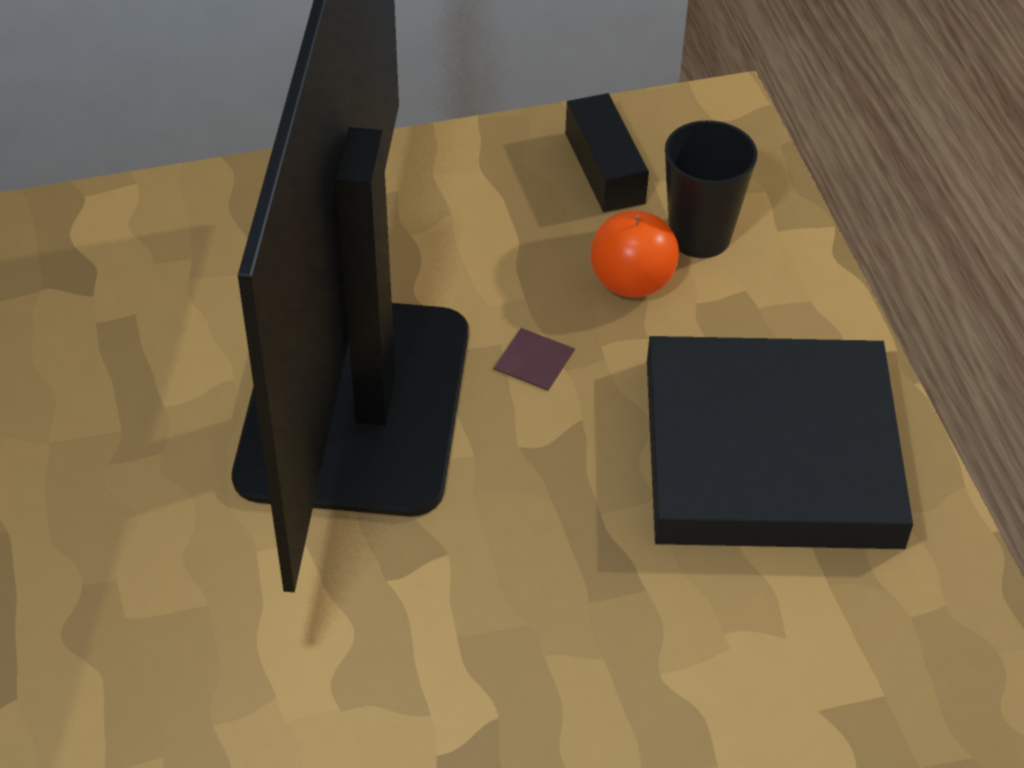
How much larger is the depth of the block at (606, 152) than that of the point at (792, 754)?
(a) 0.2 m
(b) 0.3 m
(b)
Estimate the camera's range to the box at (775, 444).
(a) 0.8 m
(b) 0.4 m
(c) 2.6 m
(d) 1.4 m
(d)
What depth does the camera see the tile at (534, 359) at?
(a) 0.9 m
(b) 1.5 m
(b)
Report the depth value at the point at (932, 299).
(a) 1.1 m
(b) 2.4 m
(b)
